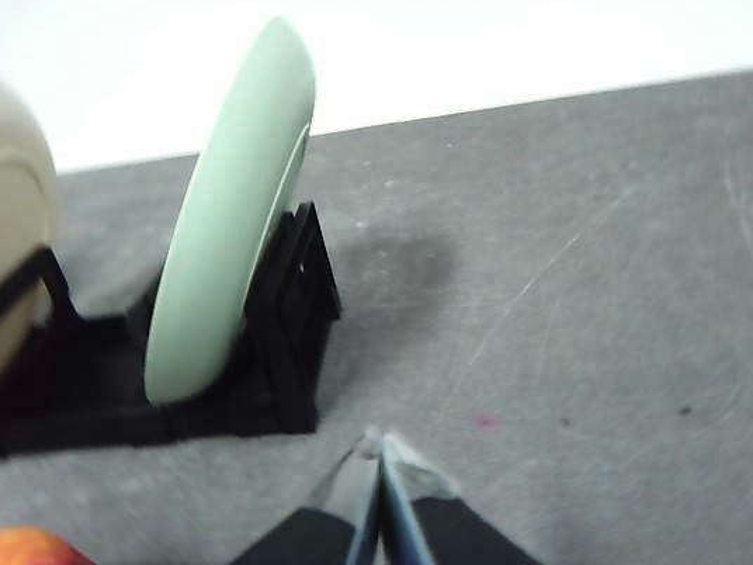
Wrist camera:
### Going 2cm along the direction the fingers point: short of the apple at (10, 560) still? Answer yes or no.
Yes.

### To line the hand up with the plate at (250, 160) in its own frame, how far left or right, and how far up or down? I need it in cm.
5.0 to the left / 4.4 up

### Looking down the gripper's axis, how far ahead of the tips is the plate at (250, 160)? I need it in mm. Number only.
136

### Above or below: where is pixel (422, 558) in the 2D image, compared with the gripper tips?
Below.

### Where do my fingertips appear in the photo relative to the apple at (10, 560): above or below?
Above.

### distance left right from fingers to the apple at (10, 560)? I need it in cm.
12.0 to the left

